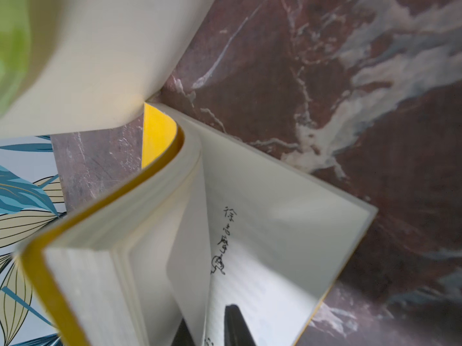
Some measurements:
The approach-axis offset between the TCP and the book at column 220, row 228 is 0.047 m.
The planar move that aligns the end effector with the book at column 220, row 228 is 0.004 m to the right and 0.009 m up.
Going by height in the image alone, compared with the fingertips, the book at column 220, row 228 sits higher.
